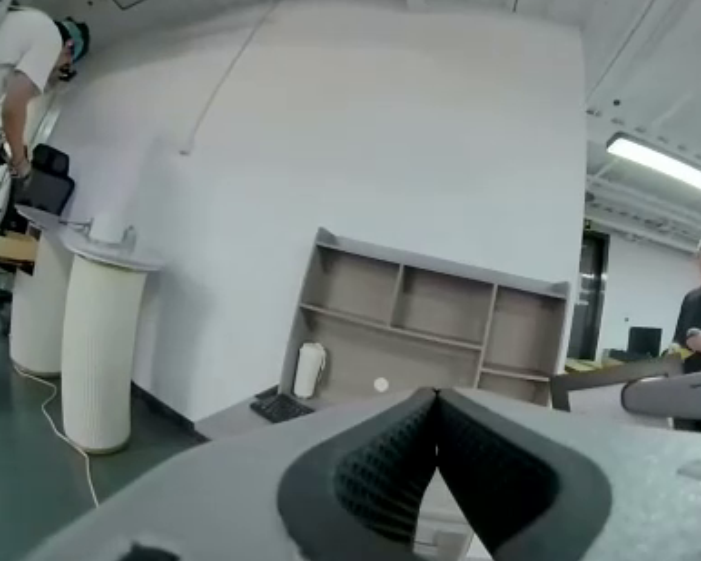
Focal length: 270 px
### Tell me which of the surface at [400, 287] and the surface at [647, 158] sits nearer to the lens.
surface at [400, 287]

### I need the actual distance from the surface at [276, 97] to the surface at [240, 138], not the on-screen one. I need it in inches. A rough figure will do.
11

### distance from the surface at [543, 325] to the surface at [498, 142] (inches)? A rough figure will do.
30

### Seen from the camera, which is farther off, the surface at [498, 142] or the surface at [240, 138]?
surface at [240, 138]

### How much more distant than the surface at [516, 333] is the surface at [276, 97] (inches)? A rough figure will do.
17

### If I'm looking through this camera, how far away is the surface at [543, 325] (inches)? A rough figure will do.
32

